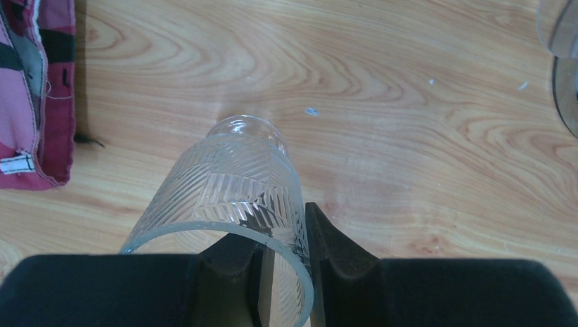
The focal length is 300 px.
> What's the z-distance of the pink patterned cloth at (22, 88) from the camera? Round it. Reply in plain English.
The camera is separated from the pink patterned cloth at (22, 88) by 16 cm.
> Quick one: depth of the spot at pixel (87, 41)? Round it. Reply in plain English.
The estimated depth of the spot at pixel (87, 41) from the camera is 19 cm.
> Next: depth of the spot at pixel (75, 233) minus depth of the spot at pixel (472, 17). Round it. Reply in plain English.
Along the optical axis, the spot at pixel (75, 233) is offset behind the spot at pixel (472, 17) by 5 cm.
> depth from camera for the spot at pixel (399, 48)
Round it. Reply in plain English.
Seen from the camera, the spot at pixel (399, 48) lies at a depth of 20 cm.
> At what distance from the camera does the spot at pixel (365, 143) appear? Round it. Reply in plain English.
The spot at pixel (365, 143) appears at a camera distance of 22 cm.
